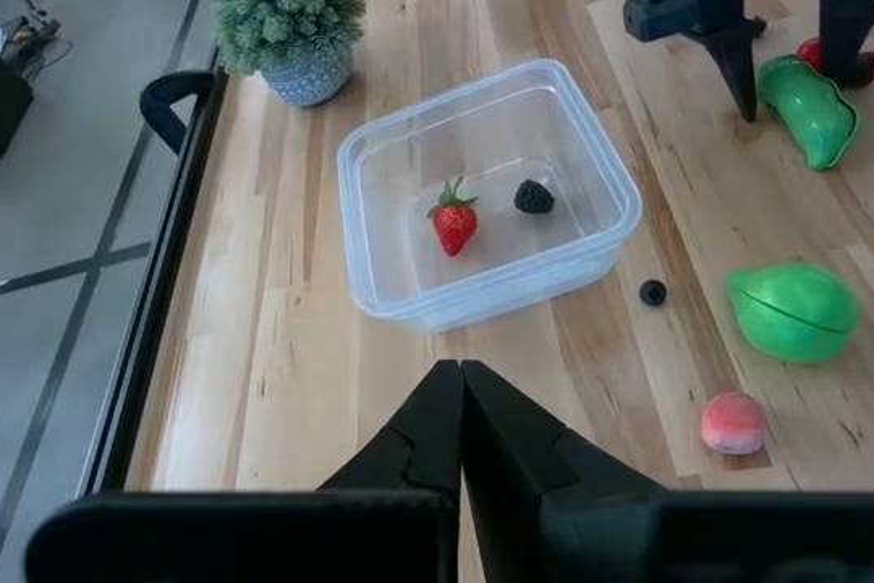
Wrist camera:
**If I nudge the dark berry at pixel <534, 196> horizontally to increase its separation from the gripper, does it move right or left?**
right

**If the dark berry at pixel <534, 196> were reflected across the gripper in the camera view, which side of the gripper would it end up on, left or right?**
left

